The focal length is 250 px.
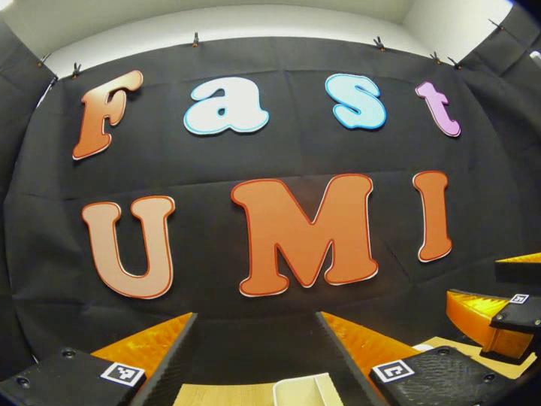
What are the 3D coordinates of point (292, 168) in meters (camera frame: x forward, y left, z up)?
(0.612, -0.058, 0.102)

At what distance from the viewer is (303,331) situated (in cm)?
56.1

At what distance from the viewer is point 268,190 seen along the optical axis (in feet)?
1.943

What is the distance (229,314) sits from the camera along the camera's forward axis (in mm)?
554

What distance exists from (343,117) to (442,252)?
57.2 centimetres

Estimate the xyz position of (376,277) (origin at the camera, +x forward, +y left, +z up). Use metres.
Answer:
(0.590, -0.297, -0.228)

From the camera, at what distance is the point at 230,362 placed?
0.538 metres

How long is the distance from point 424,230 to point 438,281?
0.204 m

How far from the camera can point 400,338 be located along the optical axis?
21.65 inches

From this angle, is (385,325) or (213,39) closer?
(385,325)

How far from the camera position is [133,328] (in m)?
0.531

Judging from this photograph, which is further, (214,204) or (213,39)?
(213,39)

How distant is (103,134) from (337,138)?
2.354 ft

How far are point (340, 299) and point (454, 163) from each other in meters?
0.654

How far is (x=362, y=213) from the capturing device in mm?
600

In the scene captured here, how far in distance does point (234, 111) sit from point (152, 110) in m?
0.263

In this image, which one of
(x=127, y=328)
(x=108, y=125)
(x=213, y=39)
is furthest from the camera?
(x=213, y=39)

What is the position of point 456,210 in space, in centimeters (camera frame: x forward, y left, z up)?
(63.7, -63.5, -2.7)

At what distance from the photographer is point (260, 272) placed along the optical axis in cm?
56.5

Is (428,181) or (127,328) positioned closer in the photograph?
(127,328)

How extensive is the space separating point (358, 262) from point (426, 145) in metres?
0.492

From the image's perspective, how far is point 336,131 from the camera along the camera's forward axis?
0.642 metres

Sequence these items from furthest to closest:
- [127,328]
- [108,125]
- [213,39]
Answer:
1. [213,39]
2. [108,125]
3. [127,328]
